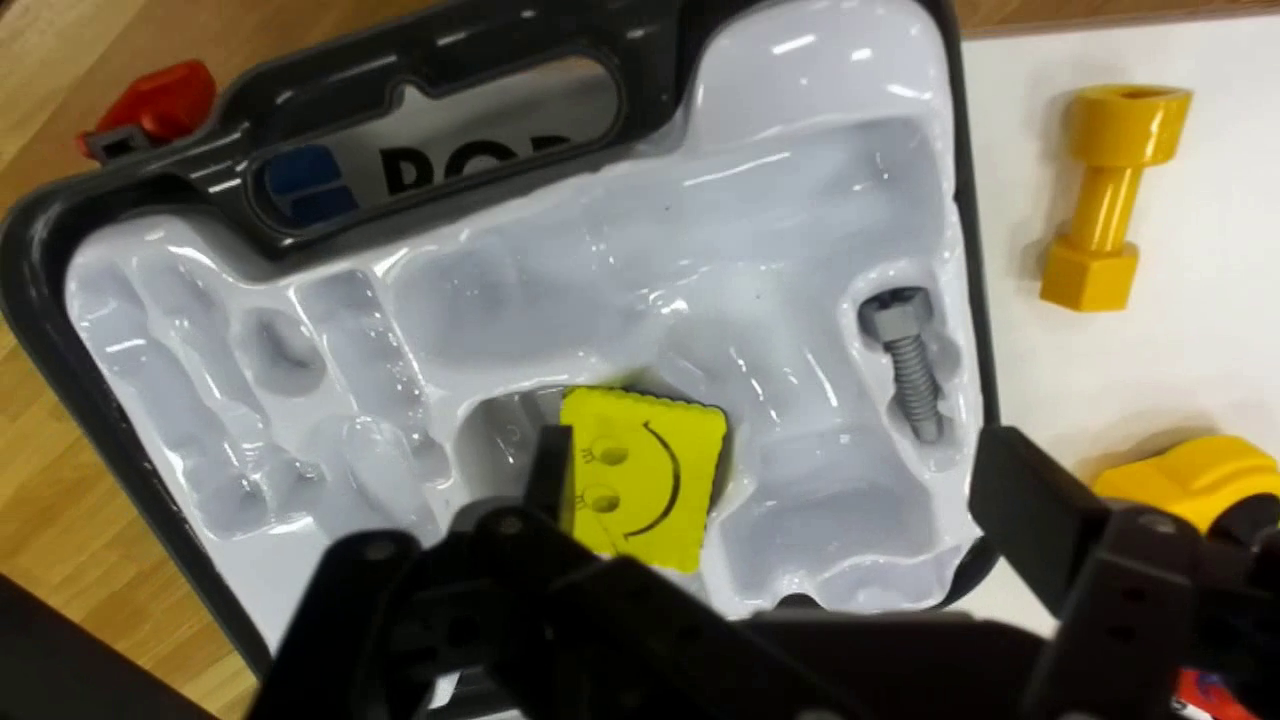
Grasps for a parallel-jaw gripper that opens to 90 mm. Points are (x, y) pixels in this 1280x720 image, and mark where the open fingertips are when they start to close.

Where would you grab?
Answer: [[1041, 207], [1143, 197]]

